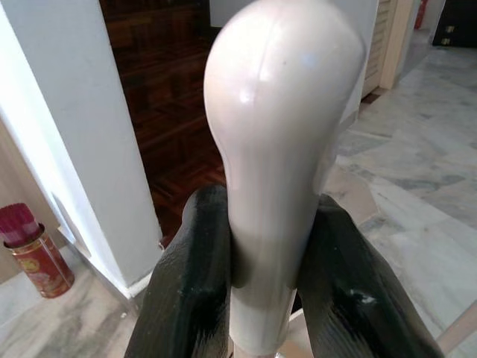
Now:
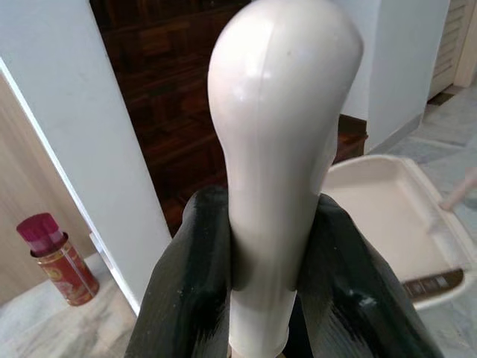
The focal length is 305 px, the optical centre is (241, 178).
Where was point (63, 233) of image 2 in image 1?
[39, 224]
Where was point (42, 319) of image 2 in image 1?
[14, 314]
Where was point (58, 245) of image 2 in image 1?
[34, 235]
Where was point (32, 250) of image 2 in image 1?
[5, 242]
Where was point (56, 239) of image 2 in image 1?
[32, 230]
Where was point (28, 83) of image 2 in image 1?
[43, 70]
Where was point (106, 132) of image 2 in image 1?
[108, 117]
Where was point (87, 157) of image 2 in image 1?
[90, 141]
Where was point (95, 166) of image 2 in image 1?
[96, 150]
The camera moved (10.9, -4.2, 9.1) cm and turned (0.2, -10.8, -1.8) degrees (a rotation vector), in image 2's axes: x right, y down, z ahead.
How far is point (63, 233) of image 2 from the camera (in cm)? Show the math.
Match in image 1: (39, 224)
Lens distortion: small
Corrected for the turn = (39, 224) rotated by (-0.2, 10.8, 1.8) degrees = (112, 216)
Shift in x = 112 - 63 = 49 px
Pixels from centre = 112 - 241 = -129 px
Depth = (focal length × move right - pixels from centre × move ahead) / shift = (305 × 10.9 - (-129) × 9.1) / 49 = (3324.5 - (-1173.9)) / 49 = 4498.4 / 49 = 91.8 cm
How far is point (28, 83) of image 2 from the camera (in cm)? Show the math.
Match in image 1: (43, 70)
Lens distortion: small
Corrected for the turn = (43, 70) rotated by (-0.2, 10.8, 1.8) degrees = (120, 76)
Shift in x = 120 - 28 = 92 px
Pixels from centre = 120 - 241 = -121 px
Depth = (focal length × move right - pixels from centre × move ahead) / shift = (305 × 10.9 - (-121) × 9.1) / 92 = (3324.5 - (-1101.1)) / 92 = 4425.6 / 92 = 48.1 cm
